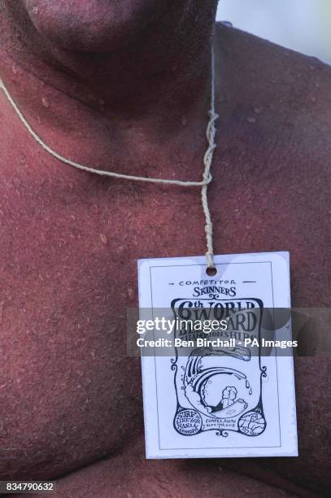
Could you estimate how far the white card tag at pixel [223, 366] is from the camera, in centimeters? ~103 centimeters
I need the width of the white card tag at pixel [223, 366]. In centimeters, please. ~10 centimeters
